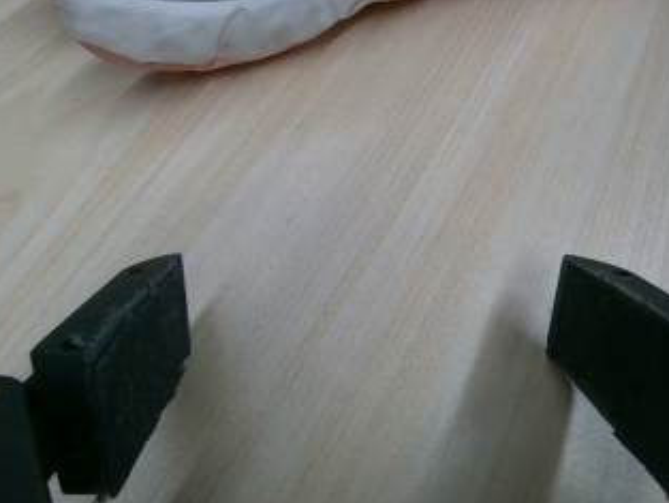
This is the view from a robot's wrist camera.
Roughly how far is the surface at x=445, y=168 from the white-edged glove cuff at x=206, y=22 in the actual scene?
0.073 metres

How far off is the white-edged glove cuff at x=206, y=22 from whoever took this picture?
0.119 metres

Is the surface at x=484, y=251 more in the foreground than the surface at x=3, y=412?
no

